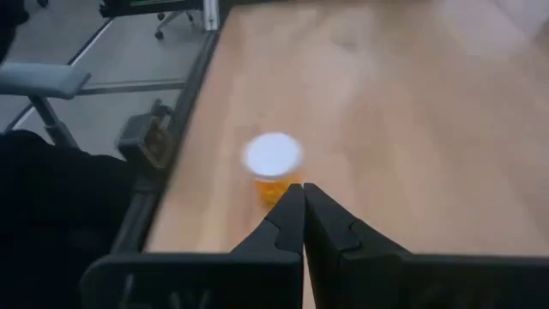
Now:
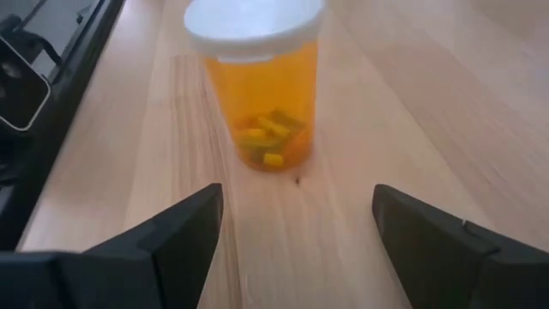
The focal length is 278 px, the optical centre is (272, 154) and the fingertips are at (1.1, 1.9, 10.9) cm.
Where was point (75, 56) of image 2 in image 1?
[180, 111]
